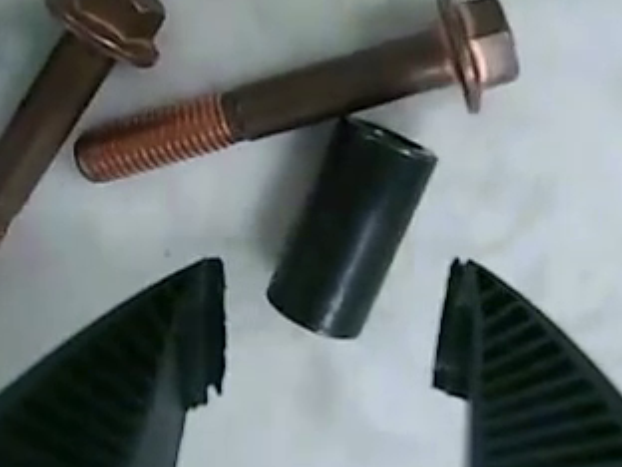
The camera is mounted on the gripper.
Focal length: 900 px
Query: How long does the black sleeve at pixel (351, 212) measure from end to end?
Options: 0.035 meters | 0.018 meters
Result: 0.035 meters
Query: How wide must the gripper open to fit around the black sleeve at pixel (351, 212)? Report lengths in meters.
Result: 0.016 meters.
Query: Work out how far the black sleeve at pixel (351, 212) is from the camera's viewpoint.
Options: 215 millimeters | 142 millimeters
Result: 142 millimeters
